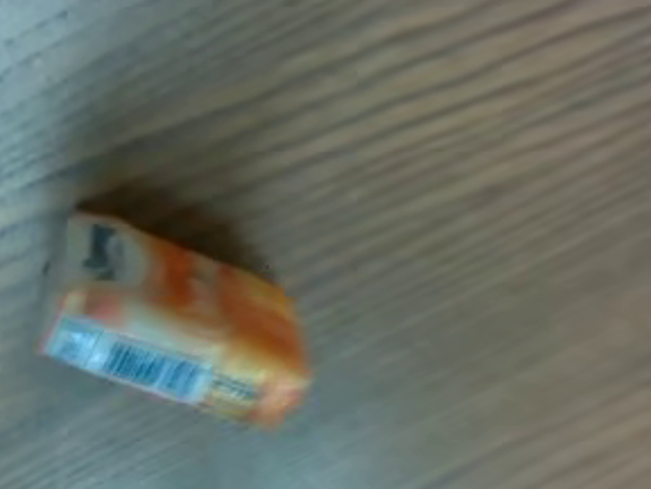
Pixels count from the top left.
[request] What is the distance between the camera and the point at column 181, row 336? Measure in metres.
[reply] 0.183 m
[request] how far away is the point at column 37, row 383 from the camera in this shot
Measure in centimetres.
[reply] 23.7 cm
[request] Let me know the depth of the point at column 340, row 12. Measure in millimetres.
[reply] 239 mm
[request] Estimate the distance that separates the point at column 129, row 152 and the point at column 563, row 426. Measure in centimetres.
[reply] 19.9 cm
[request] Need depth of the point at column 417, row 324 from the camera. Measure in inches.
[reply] 10.8 in
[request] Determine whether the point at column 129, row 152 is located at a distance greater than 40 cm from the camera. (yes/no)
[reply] No
